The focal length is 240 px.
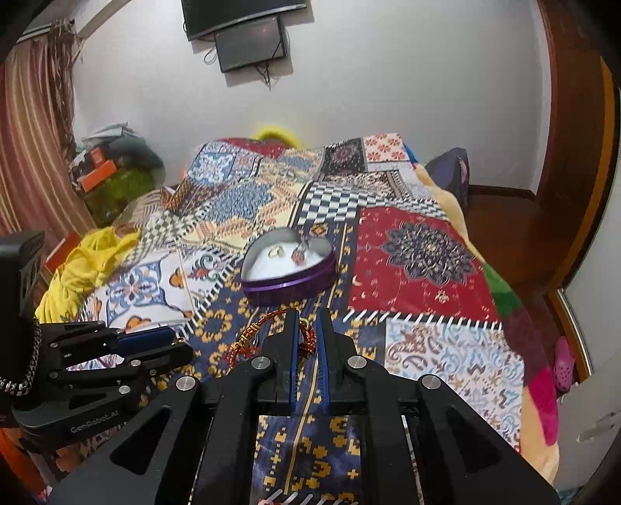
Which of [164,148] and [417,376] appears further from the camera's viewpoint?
[164,148]

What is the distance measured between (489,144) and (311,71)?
1273mm

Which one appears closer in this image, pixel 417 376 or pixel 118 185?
pixel 417 376

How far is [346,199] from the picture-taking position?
377mm

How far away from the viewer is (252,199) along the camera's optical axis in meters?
0.395

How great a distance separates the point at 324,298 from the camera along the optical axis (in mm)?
228

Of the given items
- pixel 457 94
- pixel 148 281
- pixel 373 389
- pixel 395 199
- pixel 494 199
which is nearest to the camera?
pixel 373 389

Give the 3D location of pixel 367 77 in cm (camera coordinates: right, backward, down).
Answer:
(37.2, -105.3, -102.2)

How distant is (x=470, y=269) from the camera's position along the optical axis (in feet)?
0.735

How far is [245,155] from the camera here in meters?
0.655

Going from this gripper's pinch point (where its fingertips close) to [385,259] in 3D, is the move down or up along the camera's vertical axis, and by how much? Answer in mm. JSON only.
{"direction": "up", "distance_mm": 34}

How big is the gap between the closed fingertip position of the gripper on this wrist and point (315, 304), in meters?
0.095

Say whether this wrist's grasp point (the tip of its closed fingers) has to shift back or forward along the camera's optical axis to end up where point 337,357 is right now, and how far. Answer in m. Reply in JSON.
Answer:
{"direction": "back", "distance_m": 0.046}

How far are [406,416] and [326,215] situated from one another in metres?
0.316

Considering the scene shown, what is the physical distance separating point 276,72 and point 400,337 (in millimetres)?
1478

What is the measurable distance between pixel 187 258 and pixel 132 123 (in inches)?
71.84

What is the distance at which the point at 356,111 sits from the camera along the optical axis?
47.46 inches

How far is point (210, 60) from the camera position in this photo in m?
1.027

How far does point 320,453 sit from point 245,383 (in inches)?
4.09

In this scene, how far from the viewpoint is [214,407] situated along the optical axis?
63 mm

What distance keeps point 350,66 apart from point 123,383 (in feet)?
4.985

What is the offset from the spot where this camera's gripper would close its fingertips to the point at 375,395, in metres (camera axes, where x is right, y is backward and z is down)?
(0.021, 0.067, 0.006)

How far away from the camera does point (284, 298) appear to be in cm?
23.0

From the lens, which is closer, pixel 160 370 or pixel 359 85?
pixel 160 370

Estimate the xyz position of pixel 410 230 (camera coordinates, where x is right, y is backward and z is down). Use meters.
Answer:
(0.140, -0.287, -0.035)

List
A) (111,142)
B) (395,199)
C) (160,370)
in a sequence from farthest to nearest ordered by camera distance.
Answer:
(111,142) → (395,199) → (160,370)

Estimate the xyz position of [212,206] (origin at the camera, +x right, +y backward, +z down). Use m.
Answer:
(-0.168, -0.417, -0.094)
